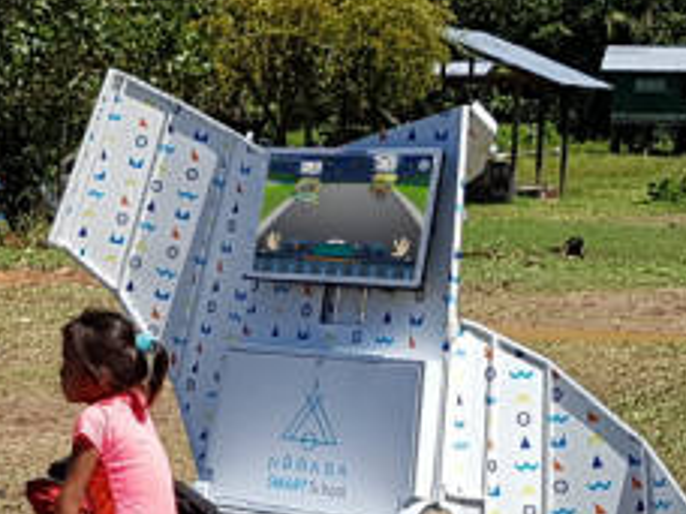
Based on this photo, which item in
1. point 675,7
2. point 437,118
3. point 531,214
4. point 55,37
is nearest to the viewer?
point 437,118

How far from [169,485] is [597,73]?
56.4 m

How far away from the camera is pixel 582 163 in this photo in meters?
53.1

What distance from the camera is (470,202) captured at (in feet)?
132

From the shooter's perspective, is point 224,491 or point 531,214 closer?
point 224,491

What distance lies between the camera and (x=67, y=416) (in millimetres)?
12834

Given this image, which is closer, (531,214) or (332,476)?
(332,476)

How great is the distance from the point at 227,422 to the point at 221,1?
25975 millimetres

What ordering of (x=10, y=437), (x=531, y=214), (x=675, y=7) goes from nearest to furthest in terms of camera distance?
(x=10, y=437)
(x=531, y=214)
(x=675, y=7)

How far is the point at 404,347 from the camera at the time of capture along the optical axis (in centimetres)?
864

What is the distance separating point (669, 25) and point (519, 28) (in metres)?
4.80

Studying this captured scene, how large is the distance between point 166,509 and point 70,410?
733cm

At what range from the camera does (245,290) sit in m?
9.00

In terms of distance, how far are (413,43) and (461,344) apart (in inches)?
1175

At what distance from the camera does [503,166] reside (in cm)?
4201

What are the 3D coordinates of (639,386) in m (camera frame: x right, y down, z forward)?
(2.01, 0.89, 14.37)

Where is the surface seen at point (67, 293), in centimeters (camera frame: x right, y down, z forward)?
(-276, 36, 2056)

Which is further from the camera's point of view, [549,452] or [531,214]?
[531,214]

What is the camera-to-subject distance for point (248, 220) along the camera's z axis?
29.6ft

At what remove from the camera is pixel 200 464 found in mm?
8953

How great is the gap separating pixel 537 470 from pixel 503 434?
202 millimetres

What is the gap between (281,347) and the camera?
28.9ft

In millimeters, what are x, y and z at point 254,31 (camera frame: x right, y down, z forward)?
(-1603, -4043, 37208)
